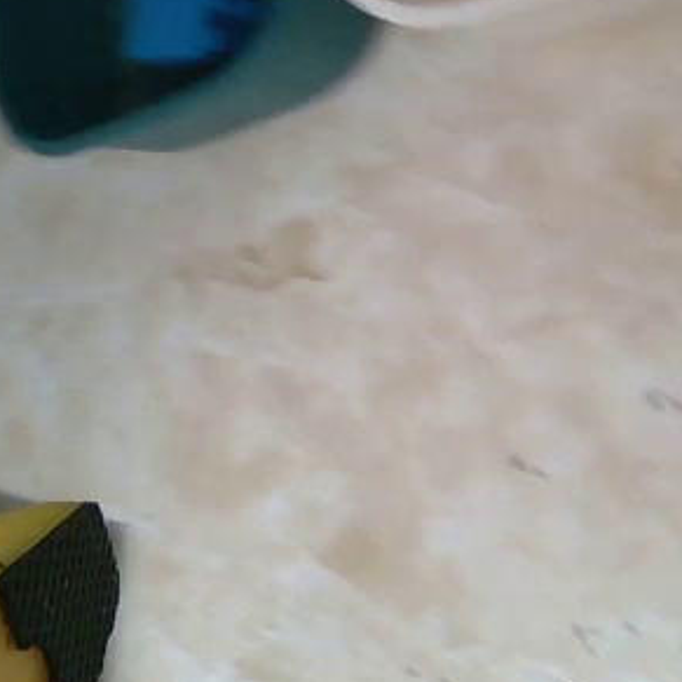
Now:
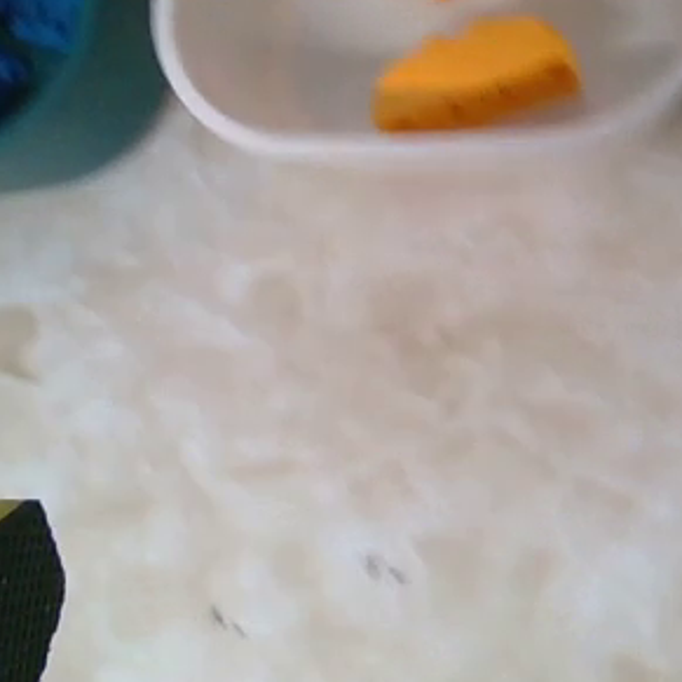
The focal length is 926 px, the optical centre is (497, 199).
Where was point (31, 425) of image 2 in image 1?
[329, 318]
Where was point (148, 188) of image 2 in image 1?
[385, 89]
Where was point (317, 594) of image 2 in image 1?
[605, 432]
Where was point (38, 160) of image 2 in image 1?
[284, 77]
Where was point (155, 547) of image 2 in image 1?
[453, 408]
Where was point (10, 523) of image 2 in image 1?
on the gripper
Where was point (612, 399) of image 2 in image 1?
out of view
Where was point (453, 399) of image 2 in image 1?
out of view
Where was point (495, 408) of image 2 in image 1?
out of view
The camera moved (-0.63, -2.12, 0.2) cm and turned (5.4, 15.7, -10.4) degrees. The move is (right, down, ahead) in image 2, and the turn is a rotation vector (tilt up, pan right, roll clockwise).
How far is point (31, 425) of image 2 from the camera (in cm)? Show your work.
Same point in image 1: (329, 318)
Lens distortion: small
Without the rotation = (329, 318) rotated by (-5.4, -15.7, 10.4) degrees = (11, 363)
Disparity in y = 363 - 425 = -62 px
Pixels from centre = 363 - 199 = 164 px
Depth = (focal length * move down - pixels from centre * move ahead) / disparity = (926 * (-2.12) - 164 * 0.2) / (-62) = (-1963.12 - 32.8) / (-62) = -1995.92 / (-62) = 32.2 cm
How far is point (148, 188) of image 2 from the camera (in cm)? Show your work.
Same point in image 1: (385, 89)
Lens distortion: small
Without the rotation = (385, 89) rotated by (-5.4, -15.7, 10.4) degrees = (131, 129)
Disparity in y = 129 - 188 = -59 px
Pixels from centre = 129 - 199 = -70 px
Depth = (focal length * move down - pixels from centre * move ahead) / disparity = (926 * (-2.12) - (-70) * 0.2) / (-59) = (-1963.12 - (-14)) / (-59) = -1949.12 / (-59) = 33.0 cm
